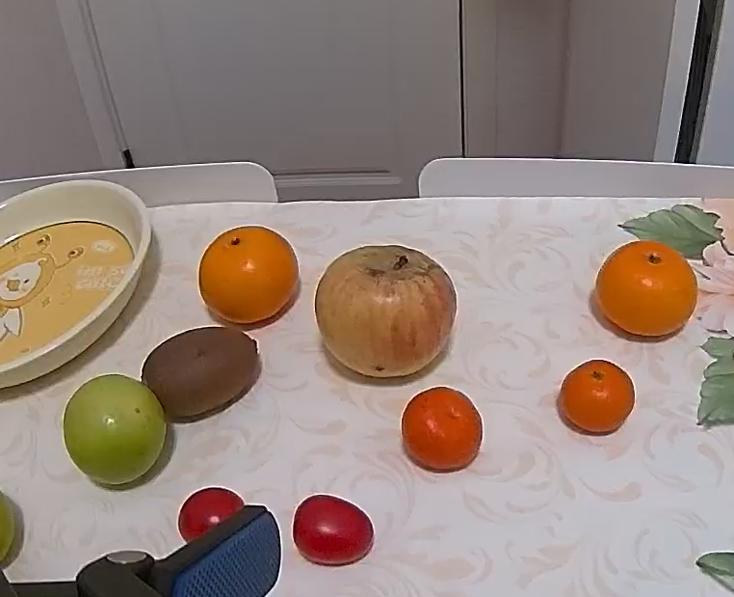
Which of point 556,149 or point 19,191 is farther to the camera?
point 556,149

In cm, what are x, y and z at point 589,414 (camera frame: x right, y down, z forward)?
(10.7, 5.6, 33.5)

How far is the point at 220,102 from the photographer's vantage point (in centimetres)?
146.7

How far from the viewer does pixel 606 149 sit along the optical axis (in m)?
0.78

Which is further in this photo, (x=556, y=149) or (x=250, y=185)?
(x=556, y=149)

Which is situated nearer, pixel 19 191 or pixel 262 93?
pixel 19 191

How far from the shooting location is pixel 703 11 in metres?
0.46

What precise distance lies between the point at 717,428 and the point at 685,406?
22 millimetres

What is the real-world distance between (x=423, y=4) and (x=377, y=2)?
0.285ft

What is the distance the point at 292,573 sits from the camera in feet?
1.02

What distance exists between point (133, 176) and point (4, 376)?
0.637 feet

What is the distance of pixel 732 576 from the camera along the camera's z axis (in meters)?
0.27

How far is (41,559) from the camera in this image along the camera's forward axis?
1.080ft

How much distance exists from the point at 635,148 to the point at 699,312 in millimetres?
257

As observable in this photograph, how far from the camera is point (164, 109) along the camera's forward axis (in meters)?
1.50

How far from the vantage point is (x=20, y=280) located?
0.49 metres

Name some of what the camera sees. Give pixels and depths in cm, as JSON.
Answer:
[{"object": "big yellowish apple", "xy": [384, 311], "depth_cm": 35.2}]

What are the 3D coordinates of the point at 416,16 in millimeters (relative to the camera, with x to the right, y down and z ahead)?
(78, -530, 1284)
